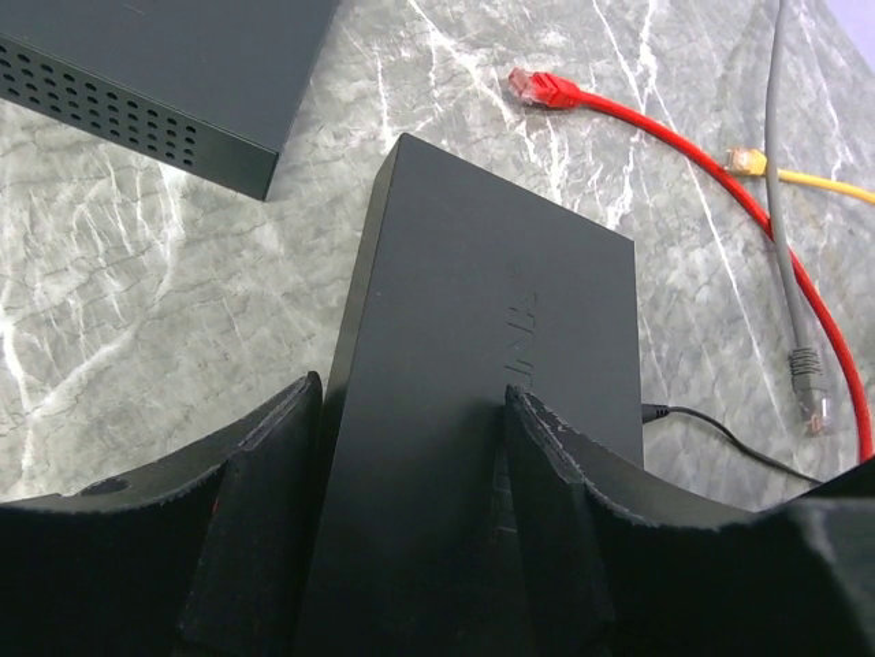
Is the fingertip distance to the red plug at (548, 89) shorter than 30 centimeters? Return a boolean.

true

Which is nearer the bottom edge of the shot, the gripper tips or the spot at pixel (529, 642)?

the spot at pixel (529, 642)

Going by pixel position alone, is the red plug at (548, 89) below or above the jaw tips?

above

